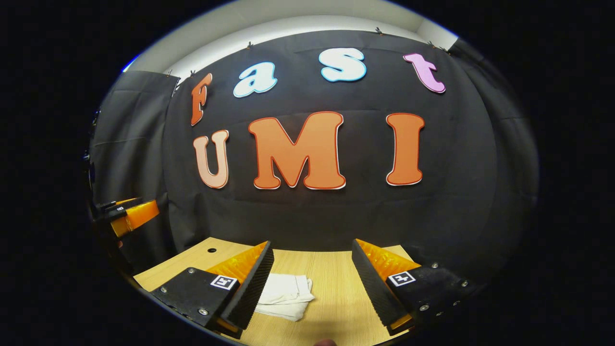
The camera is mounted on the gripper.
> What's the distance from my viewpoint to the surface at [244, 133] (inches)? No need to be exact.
24 inches.
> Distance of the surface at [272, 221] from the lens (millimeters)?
669 millimeters.
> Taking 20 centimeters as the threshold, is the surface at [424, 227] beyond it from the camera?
Yes.
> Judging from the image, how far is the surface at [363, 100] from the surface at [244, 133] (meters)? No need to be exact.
0.49 meters.
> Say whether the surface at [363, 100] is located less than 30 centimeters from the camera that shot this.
No.
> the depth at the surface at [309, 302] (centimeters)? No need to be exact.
36 centimeters.
